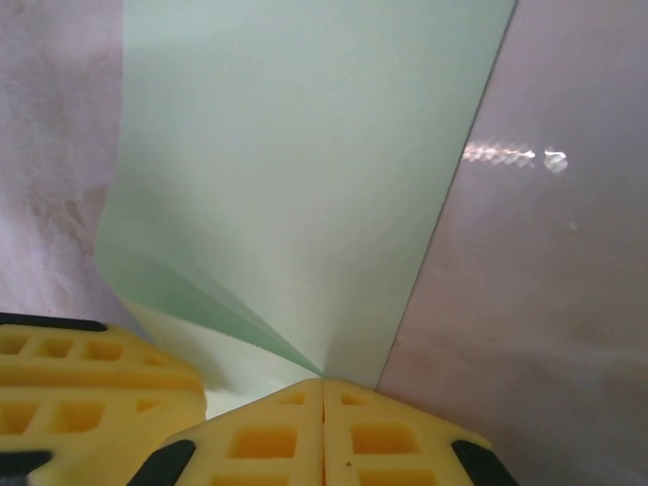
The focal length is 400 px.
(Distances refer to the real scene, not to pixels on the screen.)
The spot at [47, 68] and the spot at [200, 333] are 0.103 metres apart.
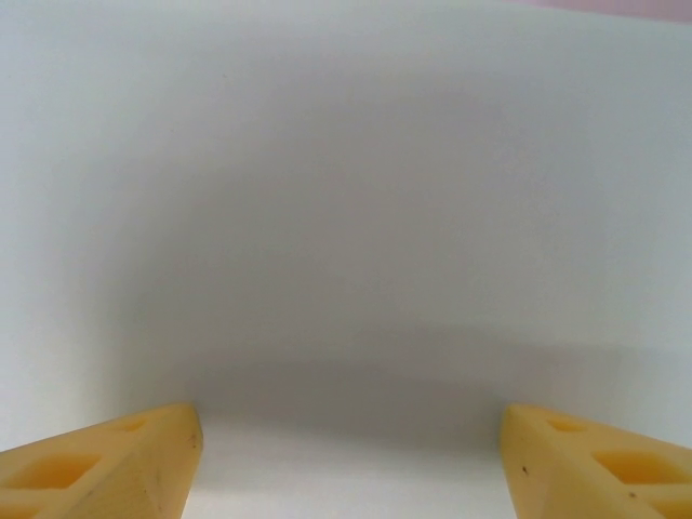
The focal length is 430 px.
The spot at [239, 408] and the spot at [447, 421] are 0.046 metres apart.
